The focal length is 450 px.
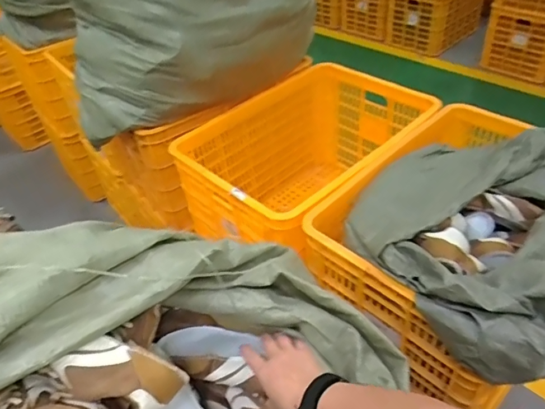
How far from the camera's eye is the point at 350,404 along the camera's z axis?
0.448 metres

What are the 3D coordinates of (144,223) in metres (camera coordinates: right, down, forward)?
(-0.480, 0.070, 1.687)

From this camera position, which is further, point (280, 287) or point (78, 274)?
point (280, 287)

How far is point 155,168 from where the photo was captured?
4.087 feet

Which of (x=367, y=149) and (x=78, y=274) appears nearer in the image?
(x=78, y=274)

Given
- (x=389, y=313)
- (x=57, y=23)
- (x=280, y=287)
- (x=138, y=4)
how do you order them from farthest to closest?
(x=57, y=23), (x=138, y=4), (x=389, y=313), (x=280, y=287)

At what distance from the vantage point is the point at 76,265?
1.609ft

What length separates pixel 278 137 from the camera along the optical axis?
1.379 meters

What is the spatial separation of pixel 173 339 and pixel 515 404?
3.581 feet

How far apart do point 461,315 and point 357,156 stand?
3.075 ft

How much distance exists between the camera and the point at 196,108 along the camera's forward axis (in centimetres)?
119.8

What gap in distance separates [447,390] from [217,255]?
1.732ft

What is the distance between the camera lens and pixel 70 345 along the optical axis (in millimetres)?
462

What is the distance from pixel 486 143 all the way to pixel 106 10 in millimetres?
1015

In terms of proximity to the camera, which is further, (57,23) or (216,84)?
(57,23)

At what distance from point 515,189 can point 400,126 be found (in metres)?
0.466

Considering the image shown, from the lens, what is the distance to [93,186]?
2060mm

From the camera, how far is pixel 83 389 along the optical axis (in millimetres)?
478

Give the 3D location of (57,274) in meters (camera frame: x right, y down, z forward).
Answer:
(-0.223, 0.073, 0.465)

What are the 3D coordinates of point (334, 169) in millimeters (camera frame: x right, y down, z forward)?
(224, -126, 1614)

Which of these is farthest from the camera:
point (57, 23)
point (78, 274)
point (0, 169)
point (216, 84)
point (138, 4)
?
point (0, 169)

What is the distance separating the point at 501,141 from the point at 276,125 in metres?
0.619

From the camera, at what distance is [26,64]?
5.627ft
